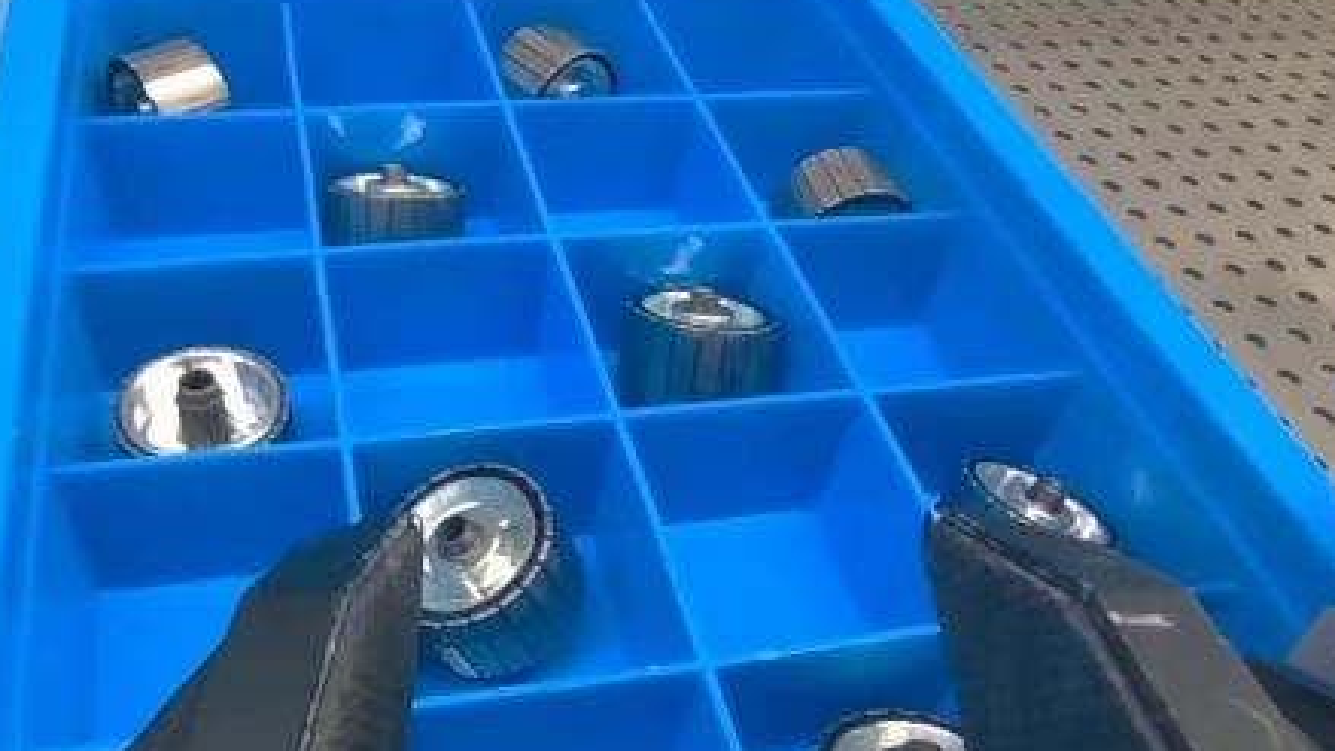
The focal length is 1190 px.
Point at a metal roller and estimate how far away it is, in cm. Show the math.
Location: (700, 342)
Opposite edges: (621, 345), (776, 345)
Size in pixels = 776 - 621 = 155 px
True size: about 3.3 cm
Distance = focal length * true size / size in pixels = 1190 * 3.3 / 155 = 25.3 cm
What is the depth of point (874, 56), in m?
0.310
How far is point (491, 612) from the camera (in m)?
0.199
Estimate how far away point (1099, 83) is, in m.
0.413
